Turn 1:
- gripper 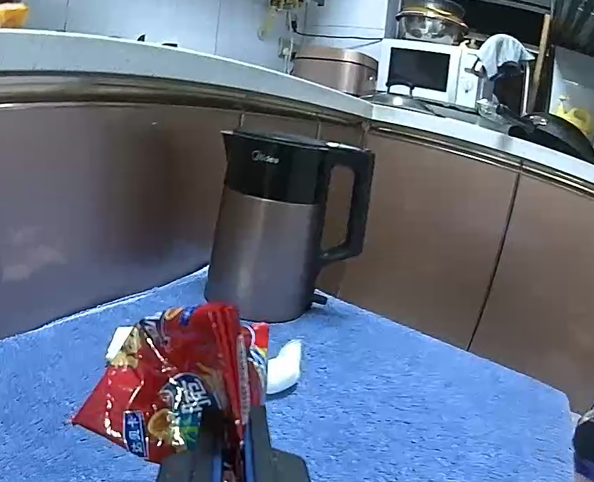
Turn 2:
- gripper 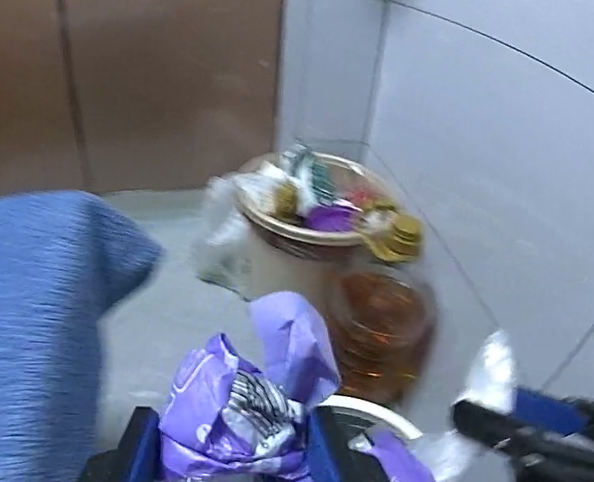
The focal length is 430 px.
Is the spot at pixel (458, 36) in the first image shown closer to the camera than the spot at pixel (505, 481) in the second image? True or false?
false

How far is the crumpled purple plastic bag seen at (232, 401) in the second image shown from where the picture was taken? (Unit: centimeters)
10.1

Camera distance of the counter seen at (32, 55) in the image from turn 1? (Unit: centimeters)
34.6

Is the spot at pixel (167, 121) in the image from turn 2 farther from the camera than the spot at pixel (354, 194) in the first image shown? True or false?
true

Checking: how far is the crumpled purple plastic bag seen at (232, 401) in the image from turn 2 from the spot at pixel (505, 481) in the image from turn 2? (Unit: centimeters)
50.7

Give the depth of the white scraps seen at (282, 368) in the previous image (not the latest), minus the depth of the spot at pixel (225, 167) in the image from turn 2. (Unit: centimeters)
-61.4

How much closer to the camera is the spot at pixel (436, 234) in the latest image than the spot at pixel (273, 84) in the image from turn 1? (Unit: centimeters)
10.9

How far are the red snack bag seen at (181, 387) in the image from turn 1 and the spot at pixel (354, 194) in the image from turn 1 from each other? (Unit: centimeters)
47.2

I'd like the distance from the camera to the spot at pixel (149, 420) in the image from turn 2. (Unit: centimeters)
9.7

